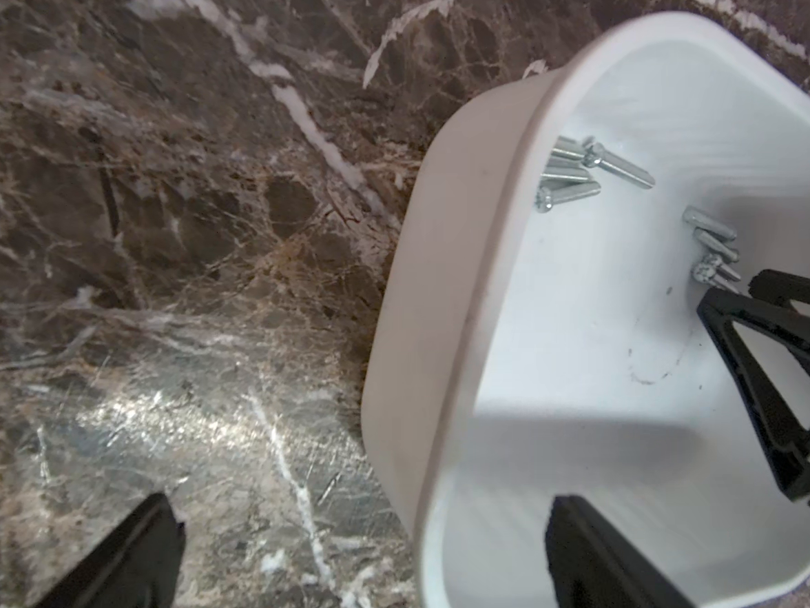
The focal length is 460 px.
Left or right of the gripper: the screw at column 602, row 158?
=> right
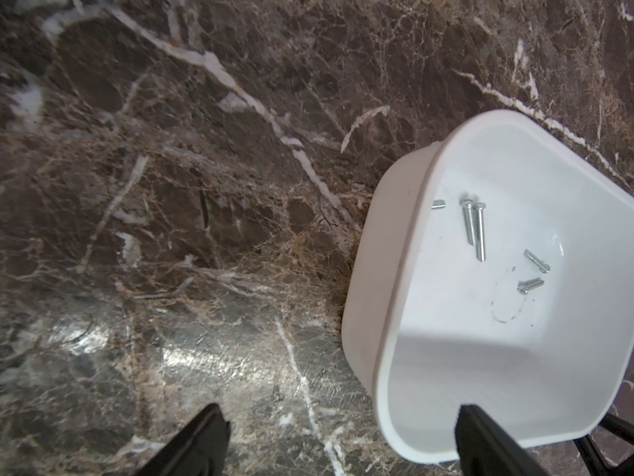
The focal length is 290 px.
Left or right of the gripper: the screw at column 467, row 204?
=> right
